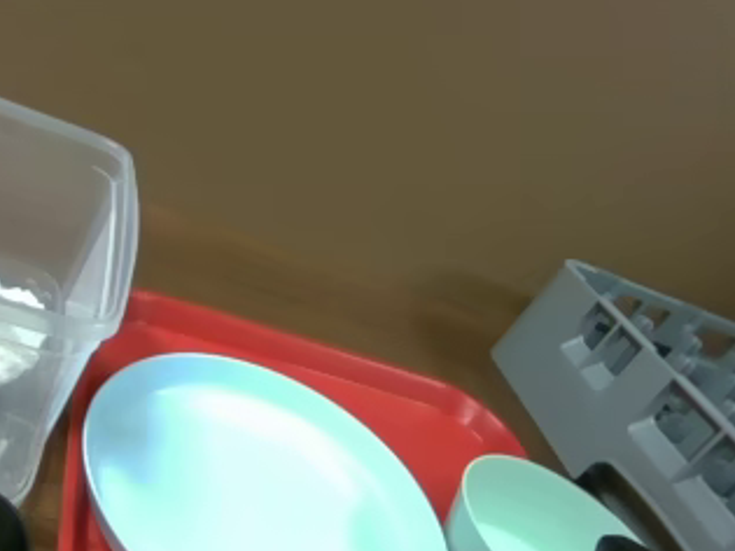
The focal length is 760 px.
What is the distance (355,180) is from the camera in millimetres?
646

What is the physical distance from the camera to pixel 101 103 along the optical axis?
1.820 ft

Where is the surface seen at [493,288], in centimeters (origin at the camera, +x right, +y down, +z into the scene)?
(11.3, 1.3, 74.0)

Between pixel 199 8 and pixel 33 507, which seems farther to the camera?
pixel 199 8

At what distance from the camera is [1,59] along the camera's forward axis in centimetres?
51.8

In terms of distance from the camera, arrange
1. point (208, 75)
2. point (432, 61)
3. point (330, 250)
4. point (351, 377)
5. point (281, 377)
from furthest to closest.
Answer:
point (330, 250) → point (432, 61) → point (208, 75) → point (351, 377) → point (281, 377)

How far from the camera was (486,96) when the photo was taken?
2.106 feet

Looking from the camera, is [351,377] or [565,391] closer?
[351,377]

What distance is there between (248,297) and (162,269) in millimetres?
68

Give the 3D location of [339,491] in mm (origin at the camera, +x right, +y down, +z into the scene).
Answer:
(-15, 114, 399)

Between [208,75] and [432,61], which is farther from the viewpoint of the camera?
[432,61]

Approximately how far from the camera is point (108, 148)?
379 millimetres

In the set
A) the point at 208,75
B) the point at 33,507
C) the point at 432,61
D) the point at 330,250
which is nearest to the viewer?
the point at 33,507

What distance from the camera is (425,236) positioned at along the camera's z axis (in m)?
0.69

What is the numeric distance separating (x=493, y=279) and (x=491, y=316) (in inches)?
1.52

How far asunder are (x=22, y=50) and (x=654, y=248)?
1.913 ft

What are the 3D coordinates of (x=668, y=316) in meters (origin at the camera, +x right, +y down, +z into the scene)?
(0.257, 0.037, 0.720)

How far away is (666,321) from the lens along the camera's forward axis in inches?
28.28

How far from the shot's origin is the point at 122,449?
0.34m

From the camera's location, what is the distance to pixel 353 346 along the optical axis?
565mm

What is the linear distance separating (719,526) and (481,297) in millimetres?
312

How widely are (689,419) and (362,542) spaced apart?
0.25 metres

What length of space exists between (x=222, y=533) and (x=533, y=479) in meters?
0.18
